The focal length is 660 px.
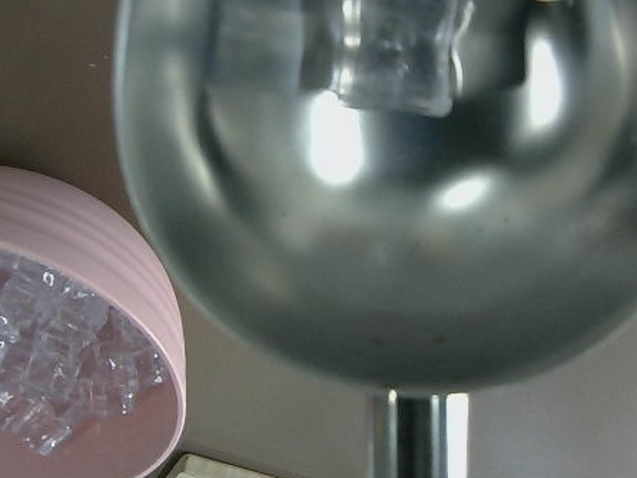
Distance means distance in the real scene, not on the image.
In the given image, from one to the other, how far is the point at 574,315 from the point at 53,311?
313 millimetres

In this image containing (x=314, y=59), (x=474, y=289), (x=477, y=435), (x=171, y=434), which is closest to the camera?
(x=474, y=289)

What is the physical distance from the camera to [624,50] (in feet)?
0.515

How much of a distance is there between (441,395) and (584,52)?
89 mm

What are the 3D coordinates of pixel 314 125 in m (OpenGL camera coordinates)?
(-0.001, 0.018, -0.104)

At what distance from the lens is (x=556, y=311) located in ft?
0.313

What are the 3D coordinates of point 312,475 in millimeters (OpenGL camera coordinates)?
(-4, -186, -536)

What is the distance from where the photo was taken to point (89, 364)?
37.6cm

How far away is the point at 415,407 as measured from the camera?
9.7 cm

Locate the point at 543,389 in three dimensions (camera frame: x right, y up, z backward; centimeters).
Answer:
(15.6, -10.5, -46.0)

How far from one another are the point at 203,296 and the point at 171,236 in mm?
11

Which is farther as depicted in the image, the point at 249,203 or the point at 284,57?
the point at 284,57

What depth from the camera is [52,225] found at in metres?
0.277

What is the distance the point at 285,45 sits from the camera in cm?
12.2

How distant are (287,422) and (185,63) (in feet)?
1.311

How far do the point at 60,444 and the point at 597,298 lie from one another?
36.4 centimetres

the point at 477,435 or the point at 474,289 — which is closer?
the point at 474,289

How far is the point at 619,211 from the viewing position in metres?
0.117

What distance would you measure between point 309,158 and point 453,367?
0.121 ft

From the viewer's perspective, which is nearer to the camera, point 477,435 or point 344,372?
point 344,372

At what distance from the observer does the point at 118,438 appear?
1.249 feet

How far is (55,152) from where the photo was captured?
344mm

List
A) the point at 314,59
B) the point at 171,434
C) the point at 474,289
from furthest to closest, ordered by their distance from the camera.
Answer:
1. the point at 171,434
2. the point at 314,59
3. the point at 474,289
